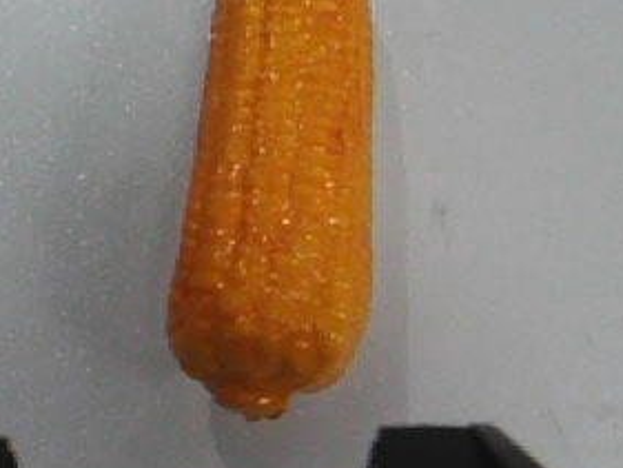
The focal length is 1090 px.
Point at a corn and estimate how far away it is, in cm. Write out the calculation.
Pixel: (271, 289)
Endpoints: (201, 136), (372, 163)
Span in pixels = sqrt((372 - 201)^2 + (163 - 136)^2) = 173 px
Real span: about 4.0 cm
Distance = focal length * real span / span in pixels = 1090 * 4.0 / 173 = 25.2 cm
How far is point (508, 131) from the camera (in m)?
0.288
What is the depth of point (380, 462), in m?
0.108
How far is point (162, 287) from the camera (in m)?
0.284
